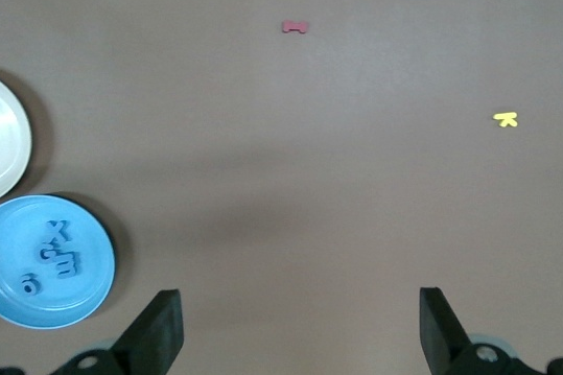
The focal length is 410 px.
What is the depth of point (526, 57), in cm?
60.0
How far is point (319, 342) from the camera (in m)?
0.629
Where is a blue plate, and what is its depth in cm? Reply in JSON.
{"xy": [52, 255], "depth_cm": 57.9}
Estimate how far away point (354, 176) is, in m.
0.604
